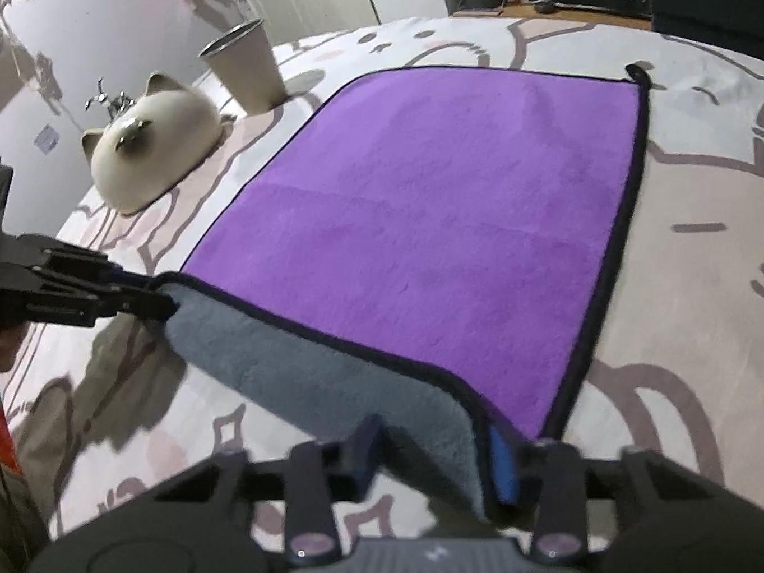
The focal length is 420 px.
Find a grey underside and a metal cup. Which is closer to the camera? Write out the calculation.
Grey underside: at (322, 389), depth ≈ 19.1 cm
Metal cup: at (240, 58), depth ≈ 33.6 cm
Compare the depths: 19.1 < 33.6
Closer: grey underside
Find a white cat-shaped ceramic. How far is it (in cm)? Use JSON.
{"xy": [162, 137], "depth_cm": 34.1}
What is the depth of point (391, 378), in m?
0.19
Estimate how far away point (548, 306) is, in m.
0.20
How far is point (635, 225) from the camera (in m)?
0.21
